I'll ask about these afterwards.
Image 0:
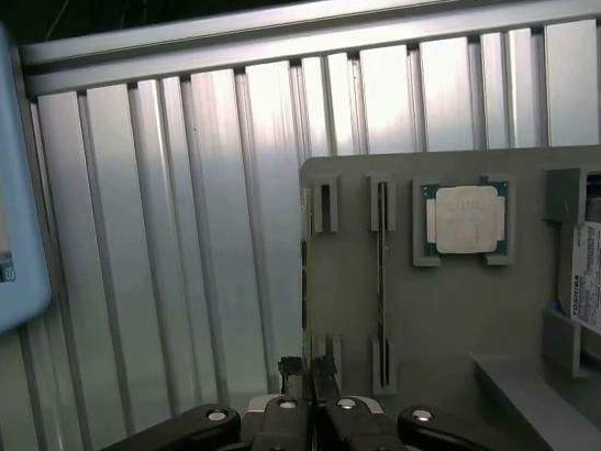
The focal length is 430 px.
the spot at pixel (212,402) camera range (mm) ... 325
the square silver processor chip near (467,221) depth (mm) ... 282
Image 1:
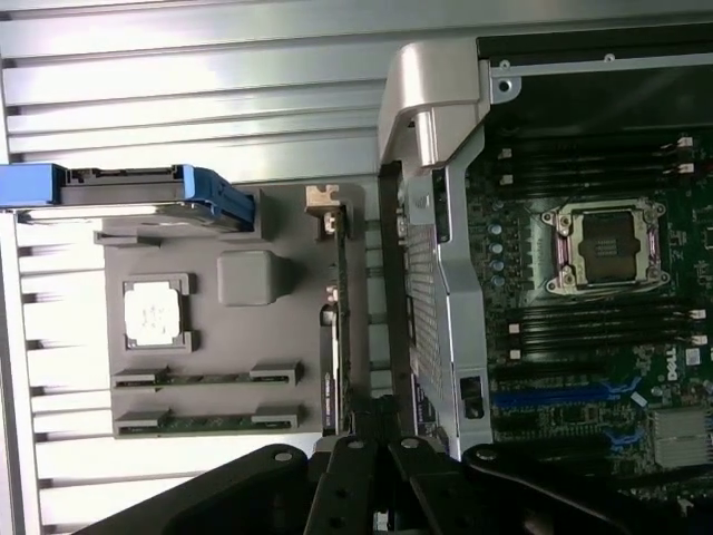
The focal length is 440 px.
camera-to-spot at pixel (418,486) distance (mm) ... 86
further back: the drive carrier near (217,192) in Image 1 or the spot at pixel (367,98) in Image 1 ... spot at pixel (367,98) in Image 1
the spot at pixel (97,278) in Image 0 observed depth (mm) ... 323
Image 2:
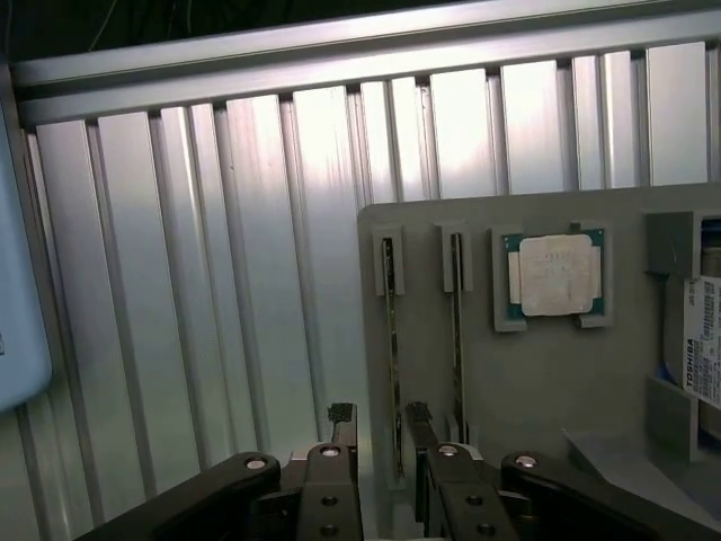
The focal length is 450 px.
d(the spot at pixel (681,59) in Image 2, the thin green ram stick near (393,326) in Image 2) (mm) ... 219
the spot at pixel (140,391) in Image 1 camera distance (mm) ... 339
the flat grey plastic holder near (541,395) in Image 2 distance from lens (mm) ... 258
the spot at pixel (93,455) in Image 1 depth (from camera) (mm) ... 371
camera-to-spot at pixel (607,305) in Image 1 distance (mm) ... 353
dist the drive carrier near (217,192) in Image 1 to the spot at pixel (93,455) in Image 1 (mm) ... 284
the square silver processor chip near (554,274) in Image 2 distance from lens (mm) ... 238
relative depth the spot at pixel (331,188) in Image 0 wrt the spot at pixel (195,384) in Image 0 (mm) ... -46
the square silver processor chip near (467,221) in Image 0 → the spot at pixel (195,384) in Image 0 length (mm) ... 229
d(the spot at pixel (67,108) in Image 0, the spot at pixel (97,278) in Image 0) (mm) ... 130
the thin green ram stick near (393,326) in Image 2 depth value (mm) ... 253
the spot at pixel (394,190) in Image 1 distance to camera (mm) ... 352
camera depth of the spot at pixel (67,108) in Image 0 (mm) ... 314
